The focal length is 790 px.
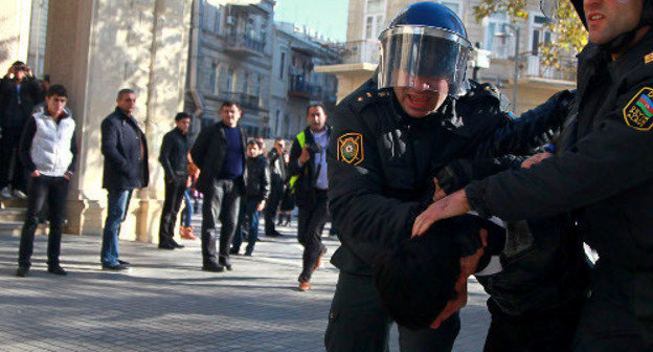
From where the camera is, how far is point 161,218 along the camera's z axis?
1119cm

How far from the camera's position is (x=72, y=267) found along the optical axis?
336 inches

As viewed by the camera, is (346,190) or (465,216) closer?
(465,216)

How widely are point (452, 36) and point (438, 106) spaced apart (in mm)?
278

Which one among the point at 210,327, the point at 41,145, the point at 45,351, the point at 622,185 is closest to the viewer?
the point at 622,185

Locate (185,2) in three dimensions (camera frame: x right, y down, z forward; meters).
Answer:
(-2.27, -2.80, 12.72)

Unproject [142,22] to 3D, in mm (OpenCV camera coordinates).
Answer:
(-2828, -2361, 12125)

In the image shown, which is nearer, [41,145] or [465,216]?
[465,216]

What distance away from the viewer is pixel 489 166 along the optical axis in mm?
2635

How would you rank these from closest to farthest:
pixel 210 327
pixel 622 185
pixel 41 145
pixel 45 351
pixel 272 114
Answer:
pixel 622 185 → pixel 45 351 → pixel 210 327 → pixel 41 145 → pixel 272 114

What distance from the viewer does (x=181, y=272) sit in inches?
348

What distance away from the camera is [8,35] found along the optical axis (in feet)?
37.0

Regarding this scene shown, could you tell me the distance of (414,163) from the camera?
305 centimetres

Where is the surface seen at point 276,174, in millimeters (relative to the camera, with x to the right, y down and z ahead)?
(-1077, -34, 17062)

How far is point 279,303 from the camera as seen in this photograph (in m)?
7.29

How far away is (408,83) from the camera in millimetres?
3035

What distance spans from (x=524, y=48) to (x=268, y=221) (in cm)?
2020

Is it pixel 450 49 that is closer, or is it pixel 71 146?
pixel 450 49

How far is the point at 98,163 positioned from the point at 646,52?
33.9 feet

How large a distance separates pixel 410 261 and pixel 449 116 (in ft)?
3.32

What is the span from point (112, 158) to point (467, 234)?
6780mm

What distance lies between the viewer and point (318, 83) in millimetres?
71000

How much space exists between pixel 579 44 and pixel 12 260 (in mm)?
11035
